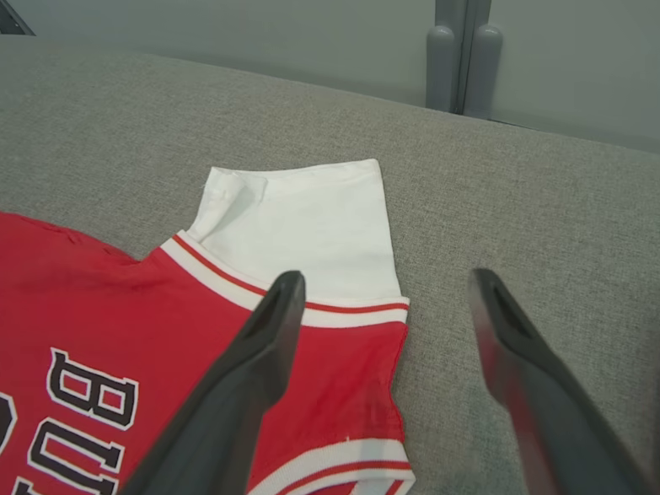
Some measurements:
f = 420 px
The camera is separated from the spot at pixel (25, 169) by 33.4 centimeters.
Of the spot at pixel (110, 137) and the spot at pixel (624, 375), the shallower in depth is the spot at pixel (624, 375).
The camera sees the spot at pixel (529, 441) at a depth of 6.7 centimeters.
